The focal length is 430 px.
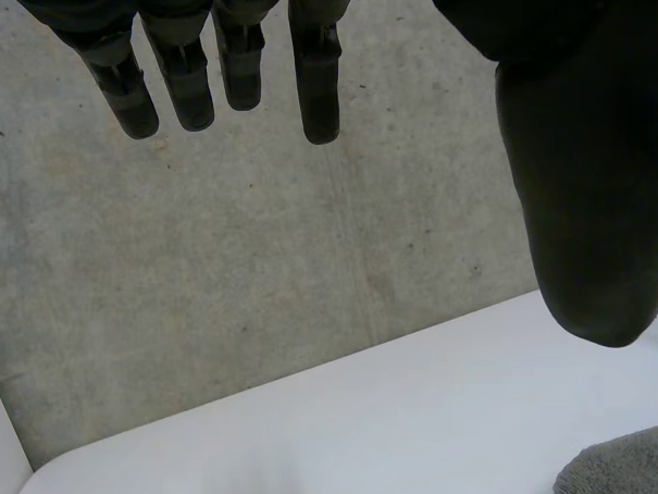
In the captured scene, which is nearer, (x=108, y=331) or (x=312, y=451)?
(x=312, y=451)

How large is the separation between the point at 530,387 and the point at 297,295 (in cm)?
36.2

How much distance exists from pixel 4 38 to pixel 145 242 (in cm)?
31.8

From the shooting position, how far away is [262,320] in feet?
2.27

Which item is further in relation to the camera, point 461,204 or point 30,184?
point 461,204

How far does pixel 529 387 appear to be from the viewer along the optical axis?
0.51 m

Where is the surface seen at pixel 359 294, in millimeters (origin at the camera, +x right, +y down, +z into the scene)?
(52, 81, 727)

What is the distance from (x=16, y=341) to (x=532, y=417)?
693 millimetres

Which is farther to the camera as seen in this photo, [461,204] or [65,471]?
[461,204]

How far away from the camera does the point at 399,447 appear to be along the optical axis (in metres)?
0.46

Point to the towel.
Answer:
[621, 478]

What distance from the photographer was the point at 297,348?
71.1 cm

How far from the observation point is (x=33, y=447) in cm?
62.8

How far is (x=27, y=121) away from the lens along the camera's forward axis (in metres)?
0.58

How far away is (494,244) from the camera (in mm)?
777

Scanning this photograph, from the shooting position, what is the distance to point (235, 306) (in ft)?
2.23

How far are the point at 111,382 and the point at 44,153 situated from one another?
34.9 centimetres

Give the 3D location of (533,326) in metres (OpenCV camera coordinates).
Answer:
(0.319, 0.125, 0.663)
